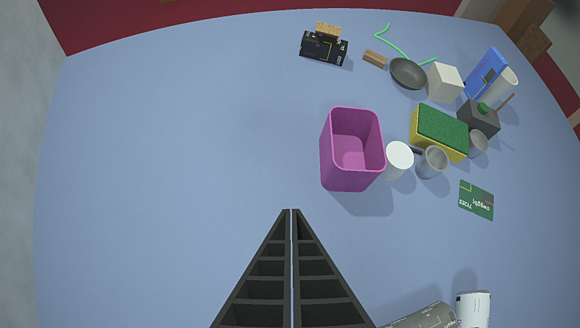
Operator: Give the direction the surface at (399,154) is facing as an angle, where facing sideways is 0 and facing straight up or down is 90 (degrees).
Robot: About 90 deg.
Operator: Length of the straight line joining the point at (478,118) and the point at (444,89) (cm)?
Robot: About 9 centimetres.
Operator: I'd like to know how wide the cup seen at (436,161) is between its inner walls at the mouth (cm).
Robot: About 4 centimetres.
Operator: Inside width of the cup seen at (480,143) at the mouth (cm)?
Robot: About 4 centimetres.
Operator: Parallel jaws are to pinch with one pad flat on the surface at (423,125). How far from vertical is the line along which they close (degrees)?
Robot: About 0 deg.
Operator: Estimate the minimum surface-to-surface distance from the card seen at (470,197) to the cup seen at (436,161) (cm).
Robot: About 6 centimetres.
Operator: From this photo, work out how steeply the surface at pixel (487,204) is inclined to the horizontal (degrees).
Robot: About 0 deg.
